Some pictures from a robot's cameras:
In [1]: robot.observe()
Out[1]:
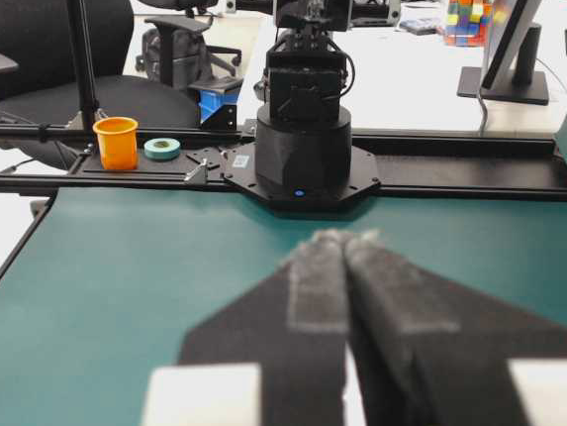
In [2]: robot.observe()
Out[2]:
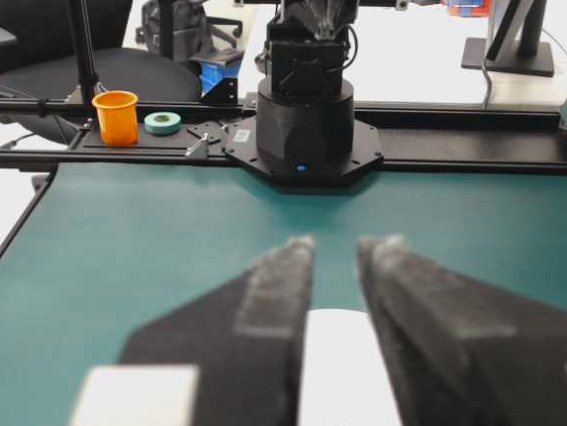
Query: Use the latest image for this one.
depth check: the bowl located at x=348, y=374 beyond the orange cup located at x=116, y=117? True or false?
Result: false
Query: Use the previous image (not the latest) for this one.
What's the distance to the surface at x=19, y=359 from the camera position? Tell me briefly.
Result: The surface at x=19, y=359 is at a depth of 537 millimetres.
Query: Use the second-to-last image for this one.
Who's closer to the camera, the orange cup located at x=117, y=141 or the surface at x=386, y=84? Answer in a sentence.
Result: Between the surface at x=386, y=84 and the orange cup located at x=117, y=141, the nearer to the camera turns out to be the orange cup located at x=117, y=141.
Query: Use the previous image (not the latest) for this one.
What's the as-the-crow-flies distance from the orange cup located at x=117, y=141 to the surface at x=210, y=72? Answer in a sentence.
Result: Between the orange cup located at x=117, y=141 and the surface at x=210, y=72, the distance is 1973 millimetres.
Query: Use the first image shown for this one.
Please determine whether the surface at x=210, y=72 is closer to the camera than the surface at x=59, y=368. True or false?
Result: false
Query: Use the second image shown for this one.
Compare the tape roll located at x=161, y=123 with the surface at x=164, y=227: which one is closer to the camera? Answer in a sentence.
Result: The tape roll located at x=161, y=123 and the surface at x=164, y=227 differ in depth, and the closer of them is the surface at x=164, y=227.
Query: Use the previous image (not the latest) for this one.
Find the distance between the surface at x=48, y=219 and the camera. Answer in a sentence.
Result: The distance between the lens and the surface at x=48, y=219 is 734 millimetres.
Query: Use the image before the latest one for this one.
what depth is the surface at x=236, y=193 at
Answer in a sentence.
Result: The distance from the camera to the surface at x=236, y=193 is 800 millimetres.
